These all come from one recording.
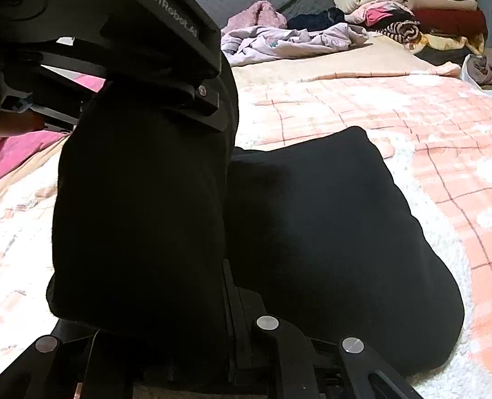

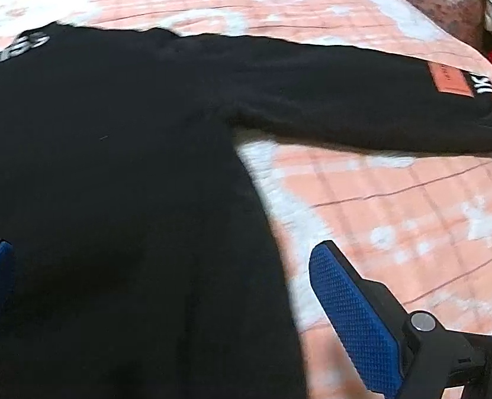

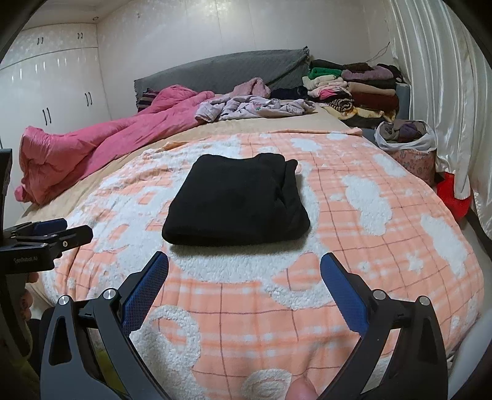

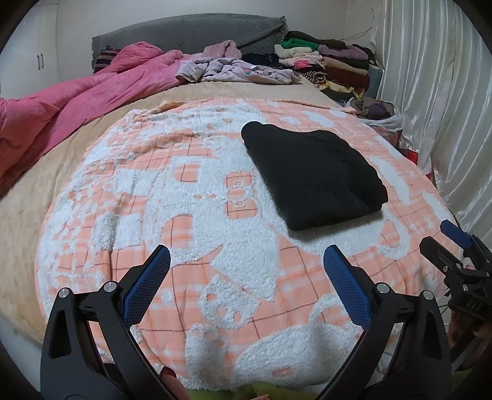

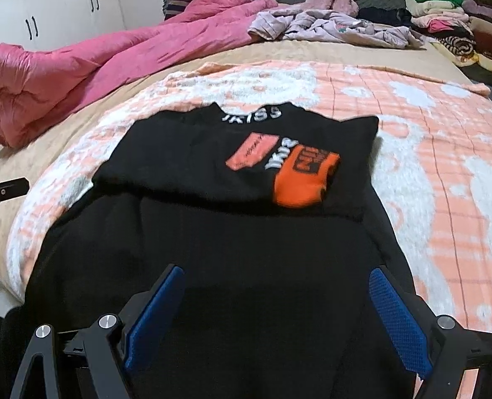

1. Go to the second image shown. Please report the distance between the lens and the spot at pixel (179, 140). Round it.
Around 23 cm.
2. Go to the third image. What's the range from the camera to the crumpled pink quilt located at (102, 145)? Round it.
Somewhere near 81 cm.
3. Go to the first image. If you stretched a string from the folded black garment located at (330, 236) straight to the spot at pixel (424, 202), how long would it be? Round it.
Best guess: 10 cm.
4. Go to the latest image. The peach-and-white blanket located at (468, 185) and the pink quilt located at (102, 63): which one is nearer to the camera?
The peach-and-white blanket is nearer the lens.
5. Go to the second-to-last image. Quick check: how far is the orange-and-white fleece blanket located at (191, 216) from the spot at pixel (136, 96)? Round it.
76 cm
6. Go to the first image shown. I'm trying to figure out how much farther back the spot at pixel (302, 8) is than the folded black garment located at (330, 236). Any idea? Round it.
The spot at pixel (302, 8) is 138 cm farther back.
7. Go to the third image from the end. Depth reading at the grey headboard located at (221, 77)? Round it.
Maybe 176 cm.
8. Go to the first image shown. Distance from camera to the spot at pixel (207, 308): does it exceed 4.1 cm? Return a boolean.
True
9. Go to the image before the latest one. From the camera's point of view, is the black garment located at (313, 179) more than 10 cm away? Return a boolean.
True
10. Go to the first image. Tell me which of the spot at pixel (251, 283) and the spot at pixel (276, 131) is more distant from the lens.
That would be the spot at pixel (276, 131).
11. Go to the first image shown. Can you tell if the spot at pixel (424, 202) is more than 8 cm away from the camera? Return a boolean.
True
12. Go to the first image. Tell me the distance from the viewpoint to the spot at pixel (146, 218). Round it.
7 cm, roughly.
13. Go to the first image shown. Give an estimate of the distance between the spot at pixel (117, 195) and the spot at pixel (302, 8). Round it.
My estimate is 201 cm.
